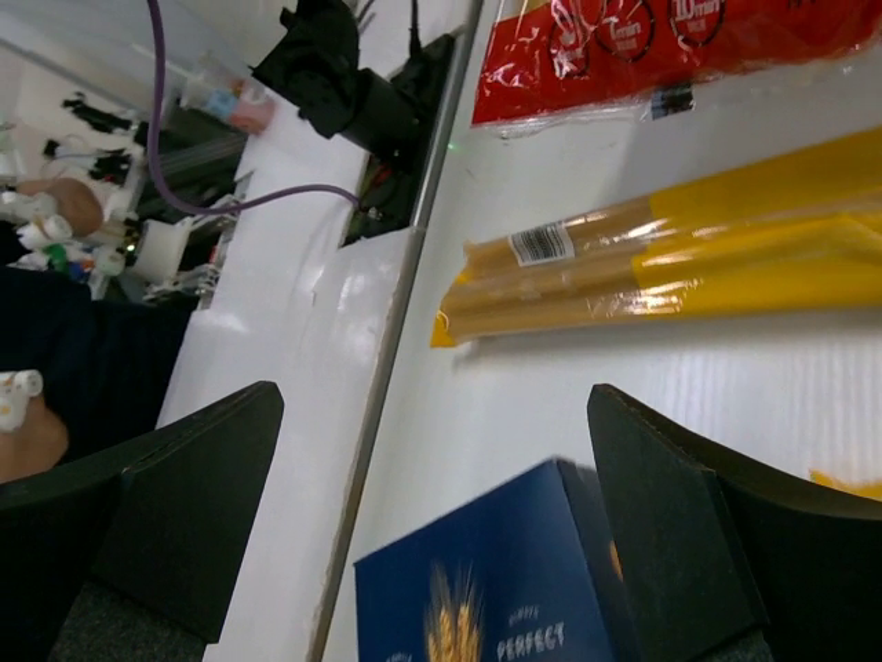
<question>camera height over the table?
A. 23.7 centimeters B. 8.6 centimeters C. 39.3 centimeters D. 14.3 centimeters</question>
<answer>A</answer>
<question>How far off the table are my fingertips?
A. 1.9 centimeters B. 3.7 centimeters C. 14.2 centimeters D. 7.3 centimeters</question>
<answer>C</answer>
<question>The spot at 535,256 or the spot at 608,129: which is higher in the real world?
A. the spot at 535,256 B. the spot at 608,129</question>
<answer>A</answer>
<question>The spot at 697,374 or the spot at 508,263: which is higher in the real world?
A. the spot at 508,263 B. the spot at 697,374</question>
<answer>A</answer>
